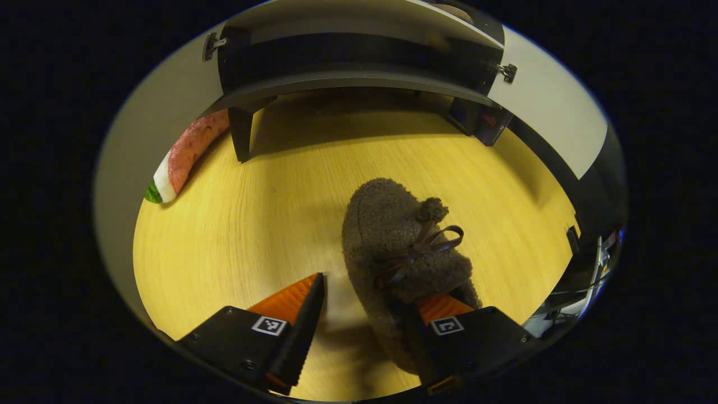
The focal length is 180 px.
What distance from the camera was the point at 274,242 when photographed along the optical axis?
0.168m

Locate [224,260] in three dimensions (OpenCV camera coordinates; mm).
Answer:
(-149, 70, 147)

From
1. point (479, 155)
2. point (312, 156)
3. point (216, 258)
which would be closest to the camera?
point (216, 258)

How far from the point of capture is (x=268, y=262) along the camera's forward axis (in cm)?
15.5

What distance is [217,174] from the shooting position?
21.3cm

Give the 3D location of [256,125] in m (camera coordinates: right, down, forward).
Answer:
(-0.213, -0.184, 0.290)

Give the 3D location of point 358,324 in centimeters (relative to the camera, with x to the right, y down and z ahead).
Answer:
(-0.1, 12.6, 13.1)

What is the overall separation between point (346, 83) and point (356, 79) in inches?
0.55

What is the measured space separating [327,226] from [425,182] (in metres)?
0.148

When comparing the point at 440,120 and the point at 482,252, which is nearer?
the point at 482,252

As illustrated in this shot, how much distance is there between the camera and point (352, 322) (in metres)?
0.131

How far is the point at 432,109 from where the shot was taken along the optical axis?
0.400m

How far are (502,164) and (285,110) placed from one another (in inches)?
20.26

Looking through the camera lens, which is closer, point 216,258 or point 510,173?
point 216,258

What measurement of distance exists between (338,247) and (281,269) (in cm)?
6.3

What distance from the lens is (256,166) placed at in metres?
0.227

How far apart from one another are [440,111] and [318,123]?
0.339 meters

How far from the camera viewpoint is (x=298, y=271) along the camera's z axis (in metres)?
0.155

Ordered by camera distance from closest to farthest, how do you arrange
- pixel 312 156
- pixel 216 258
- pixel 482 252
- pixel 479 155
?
pixel 216 258 → pixel 482 252 → pixel 312 156 → pixel 479 155

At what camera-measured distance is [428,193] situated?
0.226 m

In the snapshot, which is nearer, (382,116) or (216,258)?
(216,258)

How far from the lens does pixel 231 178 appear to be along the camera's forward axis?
0.692ft

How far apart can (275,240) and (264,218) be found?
0.112 ft
